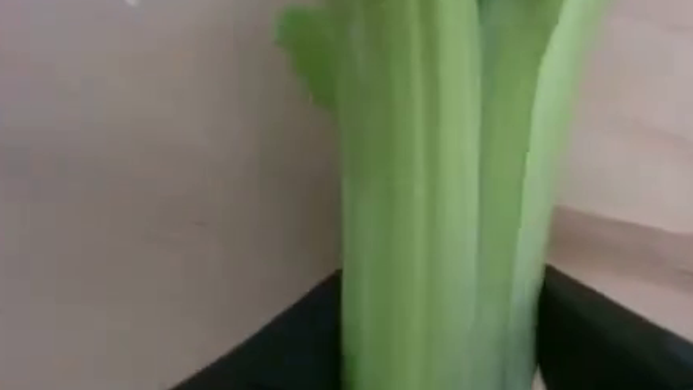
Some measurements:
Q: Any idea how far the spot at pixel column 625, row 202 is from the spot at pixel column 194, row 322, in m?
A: 0.090 meters.
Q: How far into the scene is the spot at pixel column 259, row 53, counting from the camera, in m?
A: 0.093 meters.
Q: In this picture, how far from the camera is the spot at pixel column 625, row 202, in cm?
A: 10.4 centimeters.
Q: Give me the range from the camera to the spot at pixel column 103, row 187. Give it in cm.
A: 9.3 centimeters.
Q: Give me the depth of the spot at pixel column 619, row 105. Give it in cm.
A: 10.1 centimeters.
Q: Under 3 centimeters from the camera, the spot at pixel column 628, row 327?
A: No.
